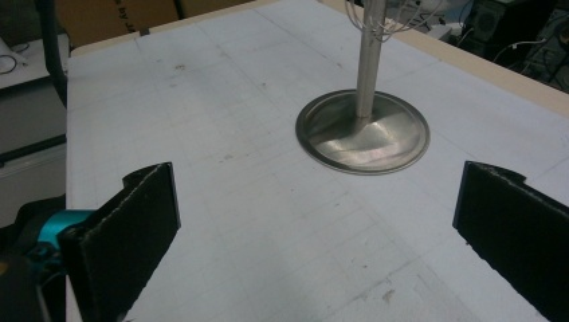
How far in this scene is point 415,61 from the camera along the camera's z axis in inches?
16.75

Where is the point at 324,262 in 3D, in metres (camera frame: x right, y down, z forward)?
(0.030, 0.078, 0.224)

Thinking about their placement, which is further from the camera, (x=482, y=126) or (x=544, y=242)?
(x=482, y=126)

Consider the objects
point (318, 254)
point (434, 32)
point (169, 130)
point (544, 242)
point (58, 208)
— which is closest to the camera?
point (544, 242)

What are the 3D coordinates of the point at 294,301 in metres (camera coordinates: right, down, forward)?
(0.007, 0.100, 0.206)

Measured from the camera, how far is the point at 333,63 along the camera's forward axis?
43.8cm

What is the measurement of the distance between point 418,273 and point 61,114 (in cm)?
183.2

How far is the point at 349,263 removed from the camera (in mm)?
222

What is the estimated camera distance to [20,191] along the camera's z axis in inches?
45.30

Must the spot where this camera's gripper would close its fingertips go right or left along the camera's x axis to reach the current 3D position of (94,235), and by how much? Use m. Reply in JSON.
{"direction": "left", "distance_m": 0.044}

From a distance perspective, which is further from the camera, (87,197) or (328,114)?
(328,114)

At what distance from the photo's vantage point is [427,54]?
43.8 cm

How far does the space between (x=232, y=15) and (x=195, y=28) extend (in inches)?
3.47

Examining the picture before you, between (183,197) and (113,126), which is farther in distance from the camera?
(113,126)

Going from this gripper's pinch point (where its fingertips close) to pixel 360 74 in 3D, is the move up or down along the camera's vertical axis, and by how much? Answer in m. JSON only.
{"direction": "up", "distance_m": 0.091}

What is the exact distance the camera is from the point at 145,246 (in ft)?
0.226

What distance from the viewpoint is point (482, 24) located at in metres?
1.375

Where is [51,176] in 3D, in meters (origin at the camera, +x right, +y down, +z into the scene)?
(-0.963, 0.066, 1.195)

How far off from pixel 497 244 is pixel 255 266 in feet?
0.603

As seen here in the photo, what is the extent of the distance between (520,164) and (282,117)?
9.75 inches

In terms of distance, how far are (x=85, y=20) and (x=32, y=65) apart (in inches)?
21.09

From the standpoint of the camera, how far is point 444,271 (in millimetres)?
212

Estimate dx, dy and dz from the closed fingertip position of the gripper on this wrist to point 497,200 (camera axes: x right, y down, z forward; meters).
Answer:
(0.042, 0.003, -0.043)

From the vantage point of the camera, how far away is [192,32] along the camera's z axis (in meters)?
0.562

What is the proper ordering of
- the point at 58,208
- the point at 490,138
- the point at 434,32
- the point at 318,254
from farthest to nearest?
the point at 434,32 → the point at 58,208 → the point at 490,138 → the point at 318,254

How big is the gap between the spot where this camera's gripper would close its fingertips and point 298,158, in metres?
0.192

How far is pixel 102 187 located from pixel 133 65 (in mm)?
273
